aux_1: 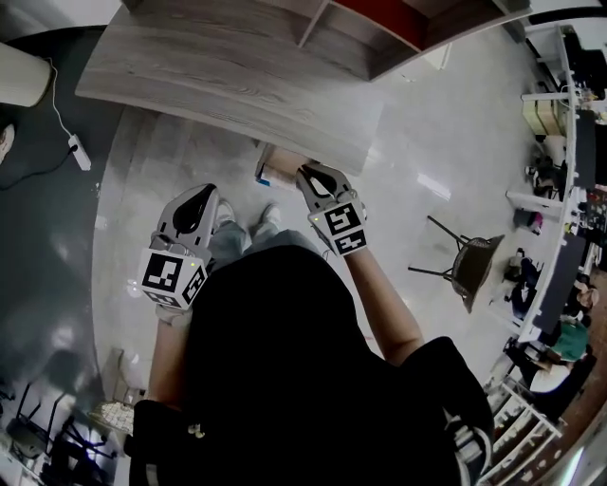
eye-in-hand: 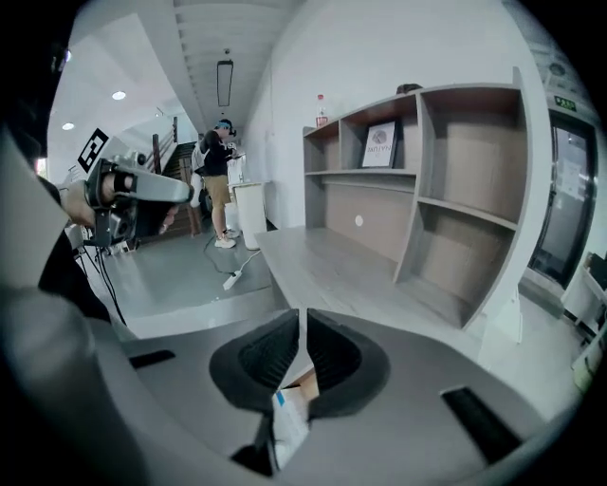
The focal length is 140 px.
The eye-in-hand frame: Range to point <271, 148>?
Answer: approximately 1.60 metres
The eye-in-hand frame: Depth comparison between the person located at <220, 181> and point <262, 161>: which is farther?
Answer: point <262, 161>
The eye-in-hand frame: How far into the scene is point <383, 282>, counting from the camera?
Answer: approximately 0.42 metres
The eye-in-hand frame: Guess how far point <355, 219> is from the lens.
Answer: approximately 0.69 metres
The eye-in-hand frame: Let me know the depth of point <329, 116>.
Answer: approximately 0.61 metres
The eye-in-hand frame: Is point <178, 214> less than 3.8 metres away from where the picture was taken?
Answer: yes
